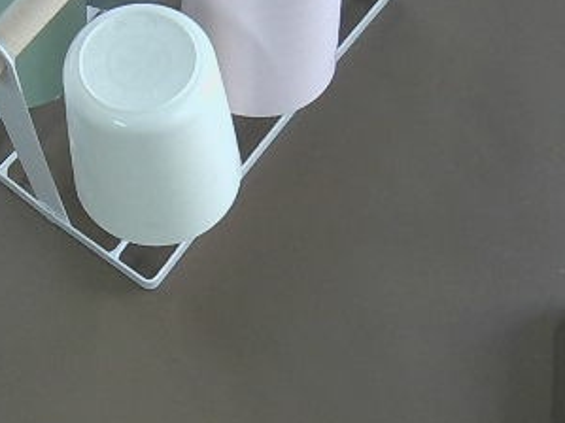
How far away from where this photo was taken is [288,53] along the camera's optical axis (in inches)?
14.92

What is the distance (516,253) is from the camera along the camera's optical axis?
0.491m

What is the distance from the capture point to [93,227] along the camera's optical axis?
46.9 cm

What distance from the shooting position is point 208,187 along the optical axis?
0.361 m

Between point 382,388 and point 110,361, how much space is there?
14.2cm

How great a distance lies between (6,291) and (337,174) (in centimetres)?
19.1

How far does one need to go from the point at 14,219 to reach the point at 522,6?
1.045 feet

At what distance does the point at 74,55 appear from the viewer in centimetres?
32.2

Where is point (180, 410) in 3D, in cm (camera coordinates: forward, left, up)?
(44.1, 5.2, -10.2)

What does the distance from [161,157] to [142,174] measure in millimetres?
13

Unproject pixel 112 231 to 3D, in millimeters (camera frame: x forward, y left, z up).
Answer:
(383, 75, -8)

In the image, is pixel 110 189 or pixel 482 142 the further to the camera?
pixel 482 142

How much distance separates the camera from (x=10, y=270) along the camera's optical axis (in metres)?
0.457

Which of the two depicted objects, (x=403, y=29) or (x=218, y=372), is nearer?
(x=218, y=372)

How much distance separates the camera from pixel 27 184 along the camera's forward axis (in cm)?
47.4

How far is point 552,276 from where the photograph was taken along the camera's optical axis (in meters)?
0.488

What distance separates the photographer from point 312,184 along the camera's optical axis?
49.3 cm

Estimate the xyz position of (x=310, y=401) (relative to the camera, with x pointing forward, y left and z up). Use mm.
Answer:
(450, -15, -98)

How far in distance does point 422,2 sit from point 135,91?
0.880ft

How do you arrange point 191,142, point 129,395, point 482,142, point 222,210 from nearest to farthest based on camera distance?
point 191,142, point 222,210, point 129,395, point 482,142

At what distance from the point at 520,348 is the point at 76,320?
23.4cm

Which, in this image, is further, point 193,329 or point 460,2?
point 460,2

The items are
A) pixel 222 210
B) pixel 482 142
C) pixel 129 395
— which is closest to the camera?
pixel 222 210
